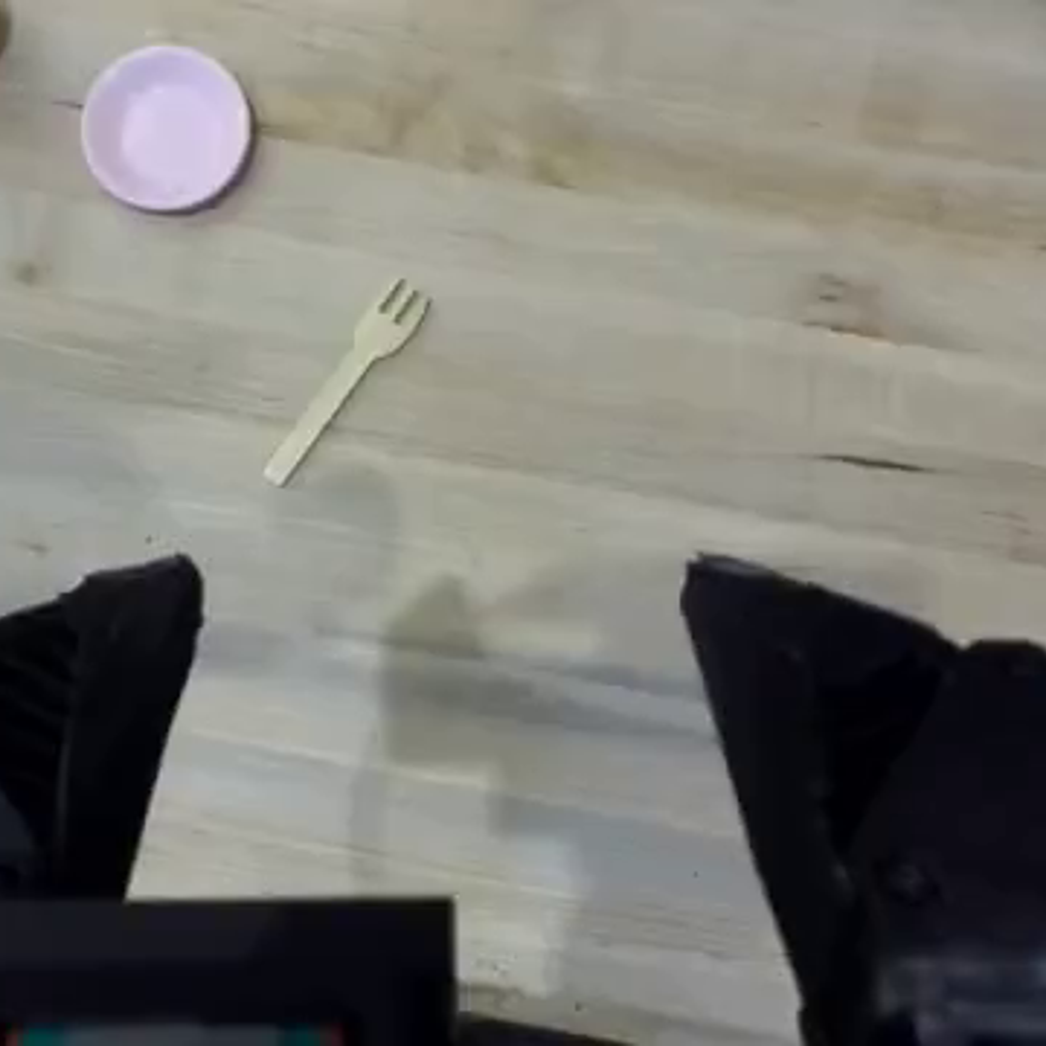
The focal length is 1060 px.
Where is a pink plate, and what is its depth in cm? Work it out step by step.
Location: (169, 106)
Edges: (82, 129), (251, 129)
Size in the image = 251 − 82 = 169 px
True size ≈ 7.9 cm
Depth = focal length × true size / size in the image = 1060 × 7.9 / 169 = 49.6 cm
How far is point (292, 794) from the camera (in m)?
0.480
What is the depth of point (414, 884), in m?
0.476
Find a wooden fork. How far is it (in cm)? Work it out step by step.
Location: (387, 323)
Edges: (271, 459), (418, 291)
Size in the image = √((418 − 271)² + (459 − 291)²) = 223 px
True size ≈ 10.4 cm
Depth = focal length × true size / size in the image = 1060 × 10.4 / 223 = 49.4 cm
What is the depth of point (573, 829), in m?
0.476
